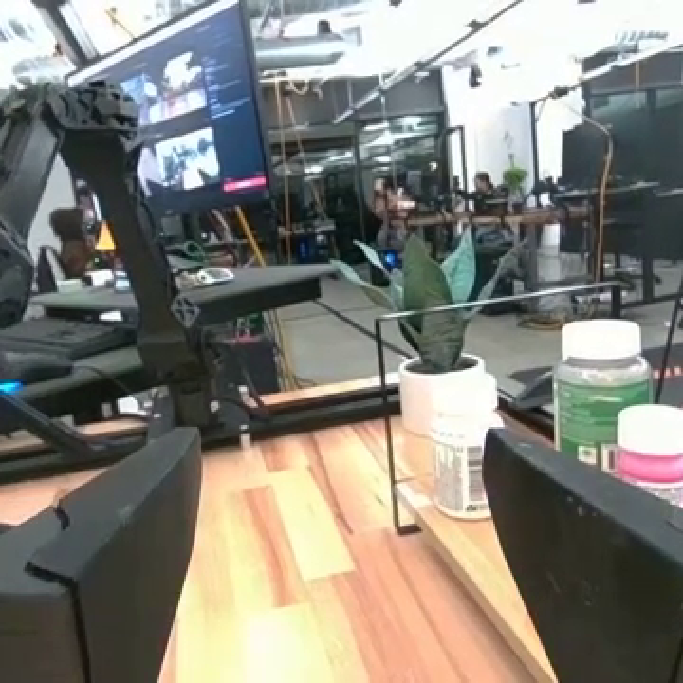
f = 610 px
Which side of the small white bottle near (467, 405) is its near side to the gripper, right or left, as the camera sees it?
left
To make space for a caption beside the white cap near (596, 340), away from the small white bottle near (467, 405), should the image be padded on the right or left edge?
right
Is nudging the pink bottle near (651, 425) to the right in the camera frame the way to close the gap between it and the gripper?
no
